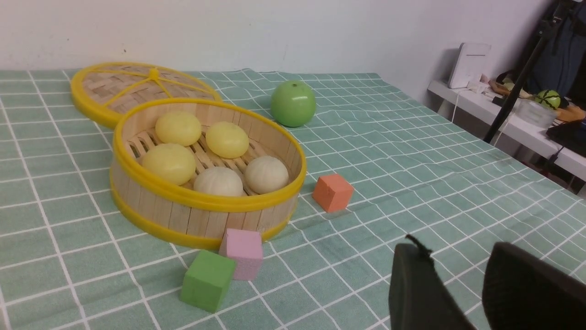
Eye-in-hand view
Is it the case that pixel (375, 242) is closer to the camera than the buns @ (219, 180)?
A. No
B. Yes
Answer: A
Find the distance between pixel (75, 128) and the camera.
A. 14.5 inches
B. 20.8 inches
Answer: B
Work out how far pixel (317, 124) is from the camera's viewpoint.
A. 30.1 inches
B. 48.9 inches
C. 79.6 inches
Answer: A
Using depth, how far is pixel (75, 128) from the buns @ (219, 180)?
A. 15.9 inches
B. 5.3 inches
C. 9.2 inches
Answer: C
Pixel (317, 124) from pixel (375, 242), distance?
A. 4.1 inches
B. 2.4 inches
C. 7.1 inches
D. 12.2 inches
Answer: D
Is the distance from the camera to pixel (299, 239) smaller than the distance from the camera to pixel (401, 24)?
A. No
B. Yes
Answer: B
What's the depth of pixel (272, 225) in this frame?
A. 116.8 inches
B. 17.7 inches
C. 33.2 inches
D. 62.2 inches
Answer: B
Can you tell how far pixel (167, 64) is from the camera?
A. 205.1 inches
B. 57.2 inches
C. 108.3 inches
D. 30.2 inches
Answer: D
